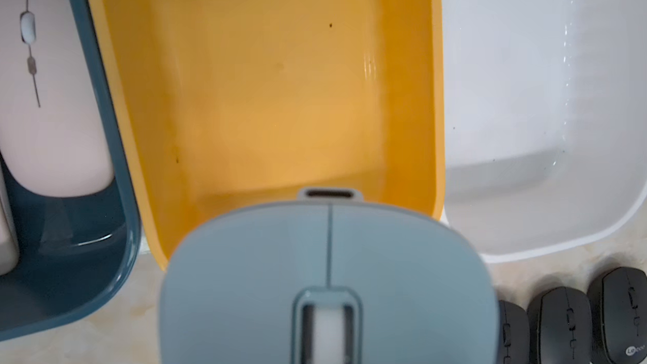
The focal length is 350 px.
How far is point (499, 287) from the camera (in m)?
0.312
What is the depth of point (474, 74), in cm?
25.9
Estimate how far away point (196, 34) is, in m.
0.214
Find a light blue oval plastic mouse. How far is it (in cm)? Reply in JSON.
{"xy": [309, 301], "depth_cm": 5.4}
